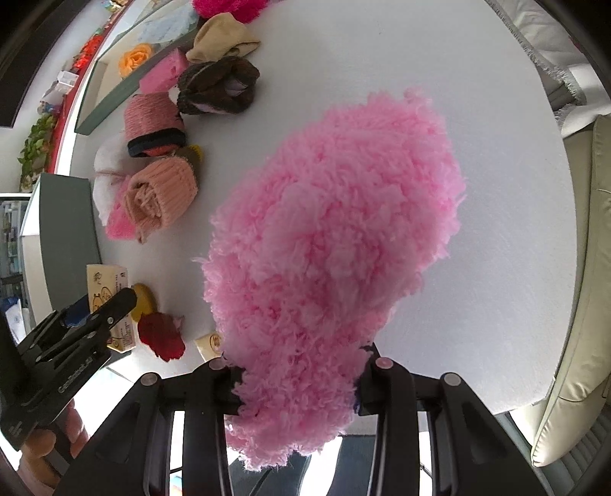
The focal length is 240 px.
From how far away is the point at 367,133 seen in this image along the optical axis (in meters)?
0.075

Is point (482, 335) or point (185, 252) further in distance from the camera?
point (185, 252)

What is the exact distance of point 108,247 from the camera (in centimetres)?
24.3

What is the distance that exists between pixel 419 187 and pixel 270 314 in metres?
0.068

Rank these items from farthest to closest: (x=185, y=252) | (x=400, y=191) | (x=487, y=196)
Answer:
1. (x=185, y=252)
2. (x=487, y=196)
3. (x=400, y=191)

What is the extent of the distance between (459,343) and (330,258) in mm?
157

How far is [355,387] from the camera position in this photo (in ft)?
0.230

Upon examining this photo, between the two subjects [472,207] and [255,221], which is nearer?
[255,221]

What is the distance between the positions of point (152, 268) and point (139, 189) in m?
0.084

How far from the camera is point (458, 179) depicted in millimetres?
78

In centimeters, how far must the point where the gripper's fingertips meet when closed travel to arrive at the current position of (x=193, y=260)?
12.2

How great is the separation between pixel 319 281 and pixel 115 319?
0.637 feet

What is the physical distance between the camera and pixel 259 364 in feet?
0.236

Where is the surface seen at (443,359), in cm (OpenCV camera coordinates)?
(11.6, 8.1, 15.1)

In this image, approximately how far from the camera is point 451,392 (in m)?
0.055

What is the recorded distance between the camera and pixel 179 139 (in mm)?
190

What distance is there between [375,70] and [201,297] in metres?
0.249

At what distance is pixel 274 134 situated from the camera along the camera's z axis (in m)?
0.165

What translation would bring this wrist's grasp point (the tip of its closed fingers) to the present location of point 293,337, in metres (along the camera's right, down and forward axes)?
(-0.003, -0.012, -0.056)

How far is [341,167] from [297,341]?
5.9 centimetres

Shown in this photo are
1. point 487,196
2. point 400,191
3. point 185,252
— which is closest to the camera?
point 400,191

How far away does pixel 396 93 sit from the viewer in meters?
0.140

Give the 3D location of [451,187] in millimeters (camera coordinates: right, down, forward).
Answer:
(62, -30, 78)

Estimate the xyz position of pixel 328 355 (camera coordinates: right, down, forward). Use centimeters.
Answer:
(0.9, 3.2, 7.3)

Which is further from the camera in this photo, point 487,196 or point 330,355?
point 487,196

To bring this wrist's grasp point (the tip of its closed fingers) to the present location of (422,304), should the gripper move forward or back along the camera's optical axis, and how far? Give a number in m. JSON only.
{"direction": "forward", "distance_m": 0.024}

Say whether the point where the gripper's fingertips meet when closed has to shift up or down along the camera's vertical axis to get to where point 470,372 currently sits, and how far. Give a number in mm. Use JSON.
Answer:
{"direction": "down", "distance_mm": 61}
